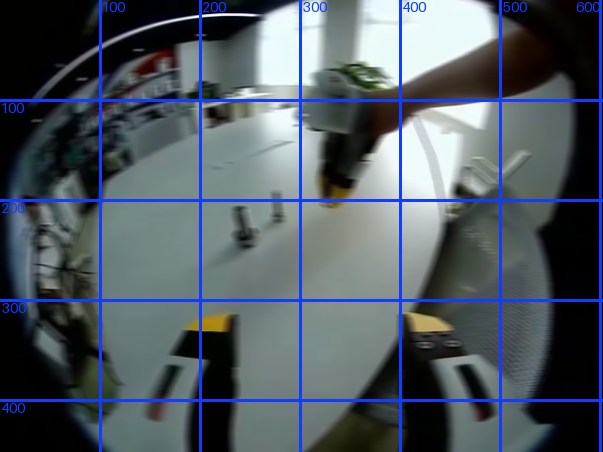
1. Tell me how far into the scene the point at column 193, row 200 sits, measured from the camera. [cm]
40.4 centimeters
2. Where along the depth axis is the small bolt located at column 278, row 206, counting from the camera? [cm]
33.7 centimeters
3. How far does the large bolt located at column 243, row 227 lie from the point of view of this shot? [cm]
28.7 centimeters
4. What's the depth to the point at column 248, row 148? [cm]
63.9 centimeters
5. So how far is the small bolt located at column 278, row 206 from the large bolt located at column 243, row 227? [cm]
7.7 centimeters
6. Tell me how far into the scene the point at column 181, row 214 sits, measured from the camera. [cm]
36.9 centimeters
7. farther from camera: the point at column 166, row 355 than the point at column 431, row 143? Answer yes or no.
no
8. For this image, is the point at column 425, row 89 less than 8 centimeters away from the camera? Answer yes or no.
no
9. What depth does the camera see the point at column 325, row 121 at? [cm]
19.9 centimeters
